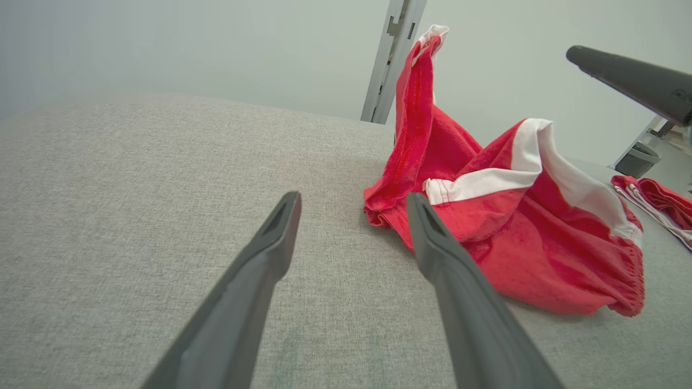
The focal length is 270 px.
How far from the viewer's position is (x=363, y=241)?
0.708ft

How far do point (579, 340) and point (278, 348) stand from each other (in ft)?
0.73

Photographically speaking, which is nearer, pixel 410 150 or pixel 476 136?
pixel 410 150

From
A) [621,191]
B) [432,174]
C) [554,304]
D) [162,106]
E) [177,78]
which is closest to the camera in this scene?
[554,304]

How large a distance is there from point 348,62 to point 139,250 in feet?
1.96

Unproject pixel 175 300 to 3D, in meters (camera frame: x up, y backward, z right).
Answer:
(-0.070, -0.153, -0.103)

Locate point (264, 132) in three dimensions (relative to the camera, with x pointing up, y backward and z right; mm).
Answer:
(63, -317, -102)

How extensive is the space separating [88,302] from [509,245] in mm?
278

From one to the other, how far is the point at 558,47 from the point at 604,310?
29.46 inches

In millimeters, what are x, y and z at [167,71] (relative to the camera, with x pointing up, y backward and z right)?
(264, -594, -420)

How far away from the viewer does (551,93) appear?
759 mm

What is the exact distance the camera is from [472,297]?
6.4 centimetres

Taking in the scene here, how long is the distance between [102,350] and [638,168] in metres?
1.60

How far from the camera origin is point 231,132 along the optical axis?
30.2cm

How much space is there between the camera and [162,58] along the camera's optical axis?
1.891 feet

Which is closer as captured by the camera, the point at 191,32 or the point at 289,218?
the point at 289,218

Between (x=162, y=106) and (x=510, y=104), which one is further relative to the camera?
(x=510, y=104)

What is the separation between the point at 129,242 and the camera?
6.81 inches

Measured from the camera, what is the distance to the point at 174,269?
0.545 ft

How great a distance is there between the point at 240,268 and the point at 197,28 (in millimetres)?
670

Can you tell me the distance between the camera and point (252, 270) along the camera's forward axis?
0.07 meters

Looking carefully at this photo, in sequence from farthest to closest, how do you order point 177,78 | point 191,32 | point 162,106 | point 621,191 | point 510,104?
point 510,104 → point 177,78 → point 191,32 → point 621,191 → point 162,106

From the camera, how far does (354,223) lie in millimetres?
228
